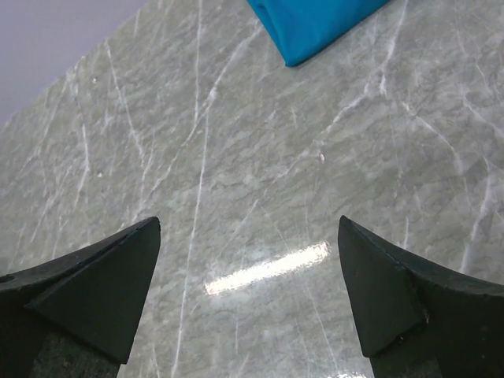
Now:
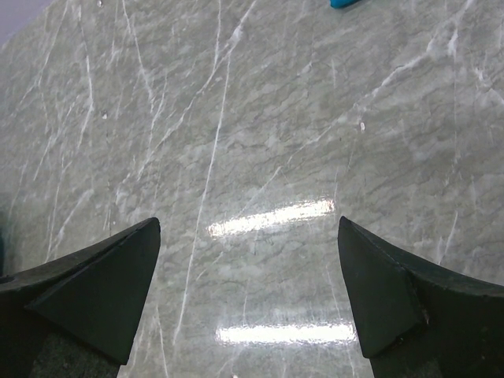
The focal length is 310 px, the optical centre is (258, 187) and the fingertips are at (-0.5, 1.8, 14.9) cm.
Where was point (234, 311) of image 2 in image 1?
[227, 339]
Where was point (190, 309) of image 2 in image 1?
[185, 344]
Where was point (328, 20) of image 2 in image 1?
[286, 77]
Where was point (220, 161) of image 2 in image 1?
[205, 201]
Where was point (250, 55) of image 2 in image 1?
[224, 110]
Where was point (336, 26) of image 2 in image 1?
[292, 80]
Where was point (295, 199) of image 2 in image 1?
[273, 226]
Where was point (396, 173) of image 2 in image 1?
[354, 192]
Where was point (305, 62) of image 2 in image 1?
[270, 111]
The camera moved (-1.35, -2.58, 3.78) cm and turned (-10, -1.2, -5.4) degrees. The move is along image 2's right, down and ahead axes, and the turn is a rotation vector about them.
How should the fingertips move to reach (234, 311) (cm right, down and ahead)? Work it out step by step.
Match in image 1: (227, 339)
Lens distortion: small
Without the rotation = (227, 339) rotated by (10, 1.2, 5.4) degrees = (225, 273)
Parallax in y = 273 − 311 = -38 px
Pixels from centre = 273 − 187 = 86 px
Depth = (focal length × move down − pixels from centre × move ahead) ÷ parallax = (310 × (-2.58) − 86 × 3.78) ÷ (-38) = (-799.8 − 325.08) ÷ (-38) = -1124.88 ÷ (-38) = 29.6 cm
Right of the camera = (x − centre x) × depth ÷ focal length = (234 − 258) × 29.6 ÷ 310 = -2.3 cm
Down from the camera = (y − centre y) × depth ÷ focal length = (311 − 187) × 29.6 ÷ 310 = 11.8 cm
Offset = (right, down, depth) − fingertips = (-2.3, 11.8, 29.6) − (-0.5, 1.8, 14.9) = (-1.8, 10.0, 14.7) cm
Between the fingers? no
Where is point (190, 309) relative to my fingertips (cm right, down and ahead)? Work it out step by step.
Match in image 1: (185, 344)
Lens distortion: small
Without the rotation = (185, 344) rotated by (10, 1.2, 5.4) degrees = (185, 274)
Parallax in y = 274 − 309 = -35 px
Pixels from centre = 274 − 187 = 87 px
Depth = (focal length × move down − pixels from centre × move ahead) ÷ parallax = (310 × (-2.58) − 87 × 3.78) ÷ (-35) = (-799.8 − 328.86) ÷ (-35) = -1128.66 ÷ (-35) = 32.2 cm
Right of the camera = (x − centre x) × depth ÷ focal length = (190 − 258) × 32.2 ÷ 310 = -7.1 cm
Down from the camera = (y − centre y) × depth ÷ focal length = (309 − 187) × 32.2 ÷ 310 = 12.7 cm
Offset = (right, down, depth) − fingertips = (-7.1, 12.7, 32.2) − (-0.5, 1.8, 14.9) = (-6.6, 10.9, 17.3) cm
Between the fingers? no
